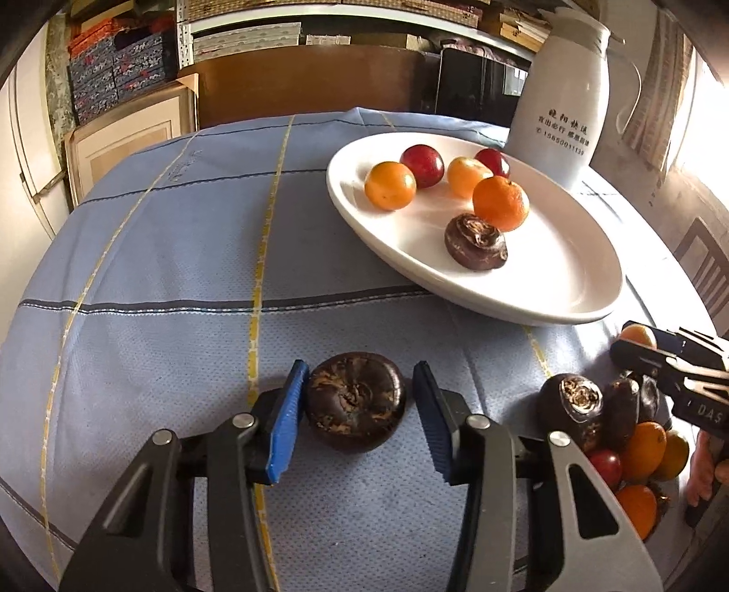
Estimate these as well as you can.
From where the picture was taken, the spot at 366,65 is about 28.6 inches away.
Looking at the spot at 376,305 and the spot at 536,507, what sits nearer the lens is the spot at 536,507.
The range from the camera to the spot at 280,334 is 5.4 inches.
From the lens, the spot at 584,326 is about 6.1 inches away.
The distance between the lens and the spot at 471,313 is 6.1 inches.
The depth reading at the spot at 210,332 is 5.3 inches.
